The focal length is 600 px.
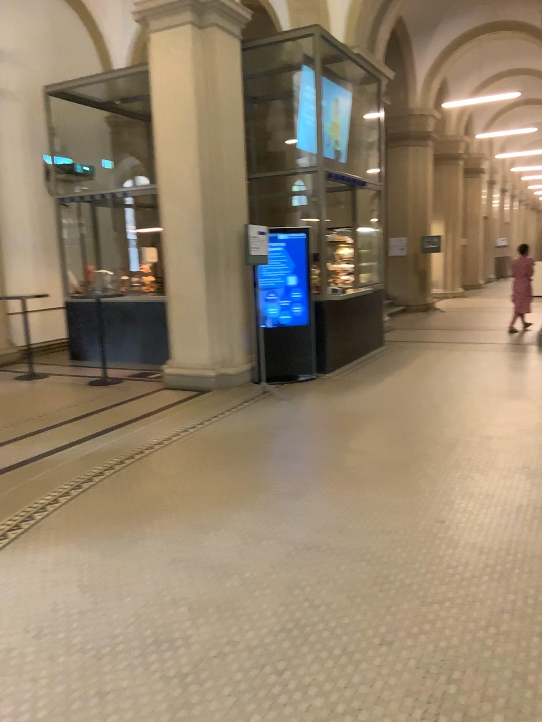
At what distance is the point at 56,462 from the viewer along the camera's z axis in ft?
14.6

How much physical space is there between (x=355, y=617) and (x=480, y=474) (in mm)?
1827

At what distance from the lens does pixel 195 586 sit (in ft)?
9.02

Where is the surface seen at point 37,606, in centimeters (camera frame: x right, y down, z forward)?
(-103, 109, 264)

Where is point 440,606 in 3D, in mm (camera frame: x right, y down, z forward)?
(707, 1041, 2527)

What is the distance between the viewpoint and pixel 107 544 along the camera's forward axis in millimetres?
3186

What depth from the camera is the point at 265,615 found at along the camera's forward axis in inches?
99.0

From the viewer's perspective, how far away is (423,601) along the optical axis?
257cm

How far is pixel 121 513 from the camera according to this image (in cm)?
357

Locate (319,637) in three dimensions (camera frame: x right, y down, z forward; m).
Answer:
(0.18, 1.09, 2.35)

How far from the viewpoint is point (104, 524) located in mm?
3426

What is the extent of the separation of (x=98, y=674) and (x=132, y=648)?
17 centimetres

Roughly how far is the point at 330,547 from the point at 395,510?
0.58m

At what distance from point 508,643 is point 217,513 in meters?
1.75

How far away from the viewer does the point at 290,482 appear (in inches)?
156

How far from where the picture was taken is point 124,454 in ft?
15.2
